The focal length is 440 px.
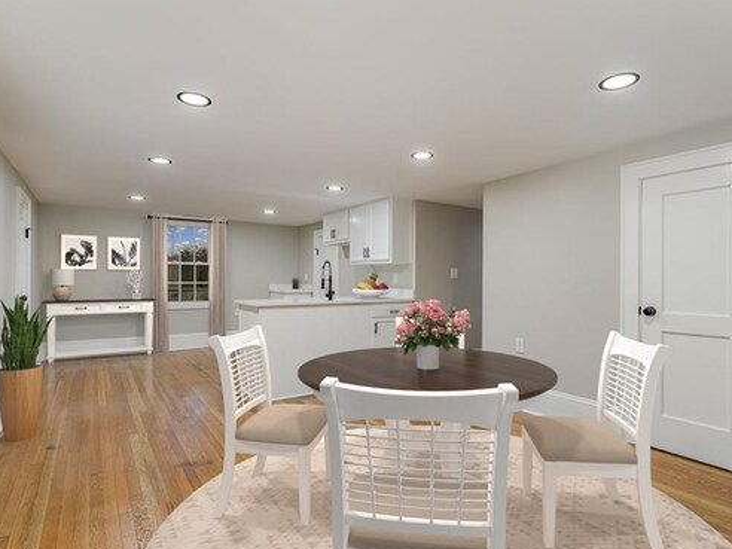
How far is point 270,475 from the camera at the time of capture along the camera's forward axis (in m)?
2.54

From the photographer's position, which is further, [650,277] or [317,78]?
[650,277]

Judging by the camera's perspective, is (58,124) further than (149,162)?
No

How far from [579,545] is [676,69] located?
2169 millimetres

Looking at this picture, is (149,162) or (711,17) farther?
(149,162)

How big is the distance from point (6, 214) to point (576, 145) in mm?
4485

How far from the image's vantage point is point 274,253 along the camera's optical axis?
8.02 metres

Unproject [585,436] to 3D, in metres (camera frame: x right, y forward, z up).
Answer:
(0.95, 1.88, -0.70)

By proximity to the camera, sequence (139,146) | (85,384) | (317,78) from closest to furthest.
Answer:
(317,78) < (139,146) < (85,384)

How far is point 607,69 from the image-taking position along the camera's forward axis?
2.00 metres

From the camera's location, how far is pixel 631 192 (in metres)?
3.12

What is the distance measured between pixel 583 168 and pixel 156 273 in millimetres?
6008

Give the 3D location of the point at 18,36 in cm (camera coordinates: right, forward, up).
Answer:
(-140, 181, 96)

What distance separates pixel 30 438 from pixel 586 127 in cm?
429

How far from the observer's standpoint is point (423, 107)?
250 centimetres

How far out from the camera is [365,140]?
310 cm

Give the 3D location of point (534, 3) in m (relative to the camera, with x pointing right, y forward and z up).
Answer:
(0.59, 1.54, 0.95)

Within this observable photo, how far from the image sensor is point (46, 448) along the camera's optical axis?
115 inches

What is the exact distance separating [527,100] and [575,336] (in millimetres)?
2041

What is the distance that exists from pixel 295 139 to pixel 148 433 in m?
2.37

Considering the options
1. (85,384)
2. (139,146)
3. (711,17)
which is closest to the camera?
(711,17)

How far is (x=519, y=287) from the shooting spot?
4.01 m

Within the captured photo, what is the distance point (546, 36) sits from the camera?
1.74 metres
